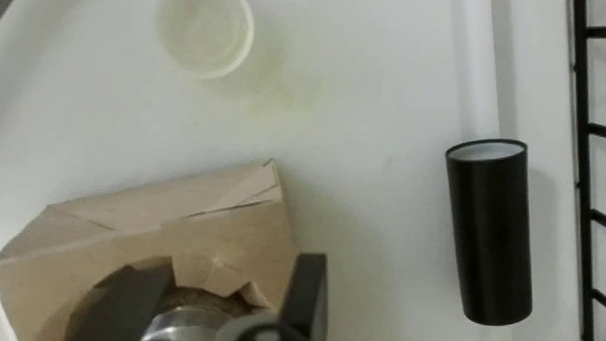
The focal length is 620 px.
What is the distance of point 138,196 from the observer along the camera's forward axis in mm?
304

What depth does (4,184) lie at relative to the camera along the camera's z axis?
0.31 meters

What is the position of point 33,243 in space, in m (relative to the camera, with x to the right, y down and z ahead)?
(-0.102, 0.029, 0.251)

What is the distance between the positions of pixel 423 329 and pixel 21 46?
247 mm

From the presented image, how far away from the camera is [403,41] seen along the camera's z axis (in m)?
0.31

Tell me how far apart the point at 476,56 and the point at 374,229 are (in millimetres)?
104

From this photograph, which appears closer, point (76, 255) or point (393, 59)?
point (76, 255)

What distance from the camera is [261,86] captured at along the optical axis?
309mm

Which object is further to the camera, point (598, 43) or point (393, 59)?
point (598, 43)

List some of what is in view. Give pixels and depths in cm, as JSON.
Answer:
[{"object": "black bottle", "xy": [491, 234], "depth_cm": 30.1}]

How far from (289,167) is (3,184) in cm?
13.3

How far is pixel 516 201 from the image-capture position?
299 mm

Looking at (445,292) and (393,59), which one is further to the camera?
(445,292)

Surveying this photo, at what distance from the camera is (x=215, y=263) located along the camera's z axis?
0.25 m

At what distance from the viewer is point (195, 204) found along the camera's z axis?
280mm

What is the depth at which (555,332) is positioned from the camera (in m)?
0.40

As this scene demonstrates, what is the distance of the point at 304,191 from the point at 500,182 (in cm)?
9.9

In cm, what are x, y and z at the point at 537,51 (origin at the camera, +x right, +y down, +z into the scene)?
(13.9, -7.0, 36.1)
